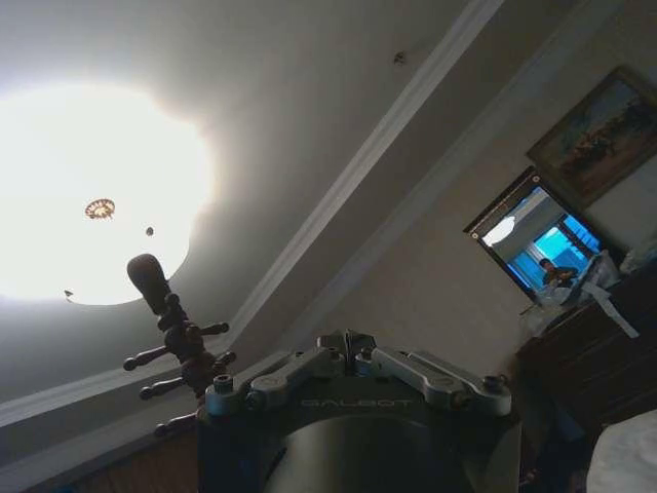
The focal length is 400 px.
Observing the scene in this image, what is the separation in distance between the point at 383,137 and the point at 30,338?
2.651 meters

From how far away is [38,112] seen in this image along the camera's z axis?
4.757ft

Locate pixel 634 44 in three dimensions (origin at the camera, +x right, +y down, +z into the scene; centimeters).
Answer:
(215.5, -141.2, 276.0)

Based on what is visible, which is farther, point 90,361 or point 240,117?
point 90,361

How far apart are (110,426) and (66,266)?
287.0 centimetres

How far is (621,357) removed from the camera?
2549 millimetres

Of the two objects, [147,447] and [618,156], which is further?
[147,447]

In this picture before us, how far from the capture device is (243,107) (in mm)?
2012

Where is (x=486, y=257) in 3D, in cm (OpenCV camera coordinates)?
(142.2, 7.5, 350.6)

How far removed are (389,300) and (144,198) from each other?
2745 mm

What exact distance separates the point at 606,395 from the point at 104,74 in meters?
3.328

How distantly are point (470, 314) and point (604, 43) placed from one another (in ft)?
7.607

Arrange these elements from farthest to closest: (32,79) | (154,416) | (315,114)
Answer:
(154,416) → (315,114) → (32,79)

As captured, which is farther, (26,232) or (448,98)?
(448,98)

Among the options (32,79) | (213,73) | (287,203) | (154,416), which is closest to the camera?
(32,79)

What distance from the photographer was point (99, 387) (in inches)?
128.93

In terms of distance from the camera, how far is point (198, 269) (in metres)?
2.970

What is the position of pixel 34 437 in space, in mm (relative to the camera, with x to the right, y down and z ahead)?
(-2315, 1511, 3188)

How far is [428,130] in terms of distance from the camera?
3.065m

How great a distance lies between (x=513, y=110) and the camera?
3269mm

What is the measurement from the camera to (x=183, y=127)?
6.195ft

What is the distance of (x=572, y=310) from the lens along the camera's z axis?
2.766 m

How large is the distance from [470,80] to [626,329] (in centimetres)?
193.1
